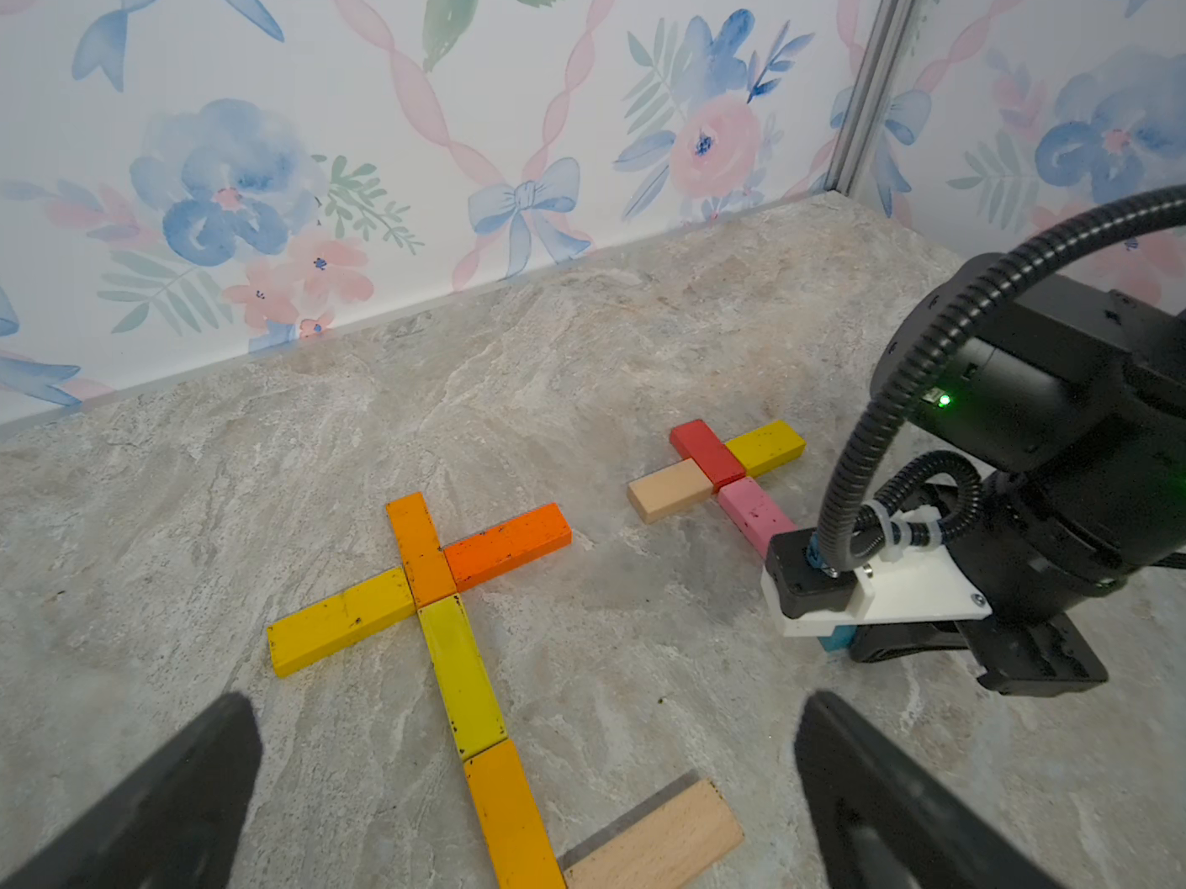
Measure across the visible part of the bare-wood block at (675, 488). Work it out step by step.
Real size: about 6.3 cm
Edges: (633, 506), (705, 476)
Size in pixels = sqrt((705 - 633)^2 + (506 - 476)^2) = 78 px
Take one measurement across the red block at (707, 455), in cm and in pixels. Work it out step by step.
Real size: about 6.0 cm
Edges: (680, 425), (732, 482)
Size in pixels = sqrt((732 - 680)^2 + (482 - 425)^2) = 77 px
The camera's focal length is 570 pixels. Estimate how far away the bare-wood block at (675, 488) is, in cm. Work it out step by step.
Depth = focal length * real size / size in pixels = 570 * 6.3 / 78 = 46.0 cm
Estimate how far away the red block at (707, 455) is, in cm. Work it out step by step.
Depth = focal length * real size / size in pixels = 570 * 6.0 / 77 = 44.4 cm
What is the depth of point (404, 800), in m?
0.31
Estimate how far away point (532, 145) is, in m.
0.62
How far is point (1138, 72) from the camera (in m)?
0.54
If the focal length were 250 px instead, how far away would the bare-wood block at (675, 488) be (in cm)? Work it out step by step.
Depth = focal length * real size / size in pixels = 250 * 6.3 / 78 = 20.2 cm
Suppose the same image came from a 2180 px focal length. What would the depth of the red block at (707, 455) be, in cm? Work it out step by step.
Depth = focal length * real size / size in pixels = 2180 * 6.0 / 77 = 169.9 cm
